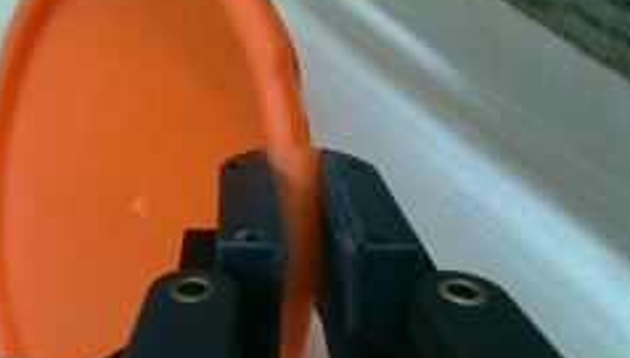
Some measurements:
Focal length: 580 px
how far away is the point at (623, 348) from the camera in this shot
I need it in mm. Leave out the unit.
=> 151
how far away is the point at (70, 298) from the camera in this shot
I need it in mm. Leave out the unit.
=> 170
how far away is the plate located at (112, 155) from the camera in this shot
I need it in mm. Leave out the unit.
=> 171
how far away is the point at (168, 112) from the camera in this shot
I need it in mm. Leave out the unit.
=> 162
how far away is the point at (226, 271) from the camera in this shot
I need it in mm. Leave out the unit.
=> 74
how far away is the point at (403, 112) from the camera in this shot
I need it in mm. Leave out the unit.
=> 187
